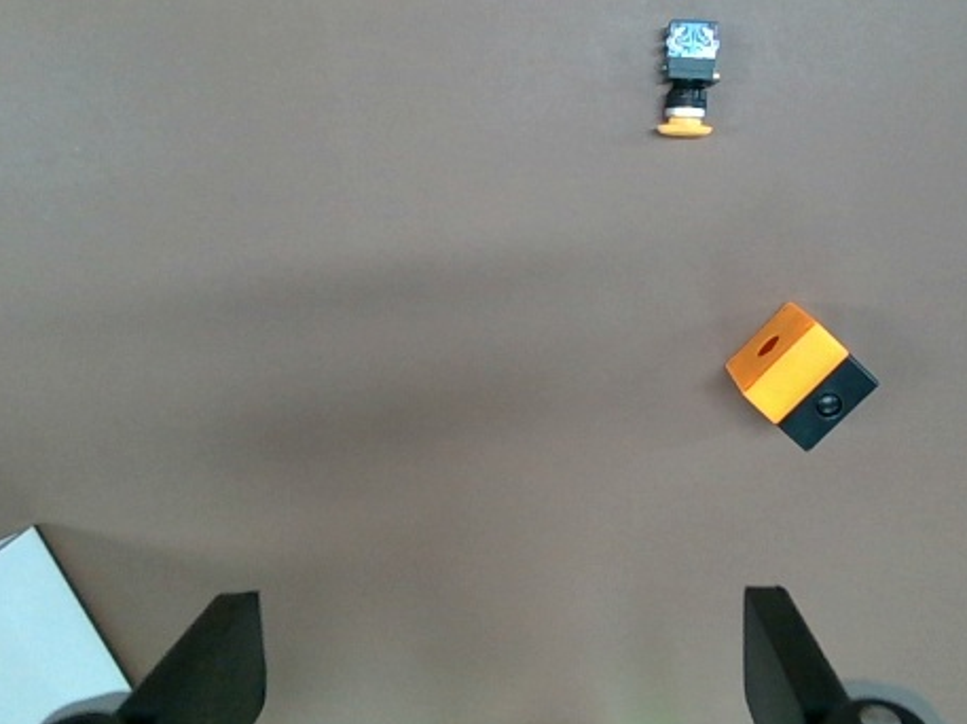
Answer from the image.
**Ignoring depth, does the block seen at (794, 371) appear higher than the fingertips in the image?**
yep

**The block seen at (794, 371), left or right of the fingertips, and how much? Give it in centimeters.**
17.7 centimeters to the right

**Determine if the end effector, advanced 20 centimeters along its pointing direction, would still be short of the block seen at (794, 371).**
yep

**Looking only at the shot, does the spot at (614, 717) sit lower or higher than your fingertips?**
lower

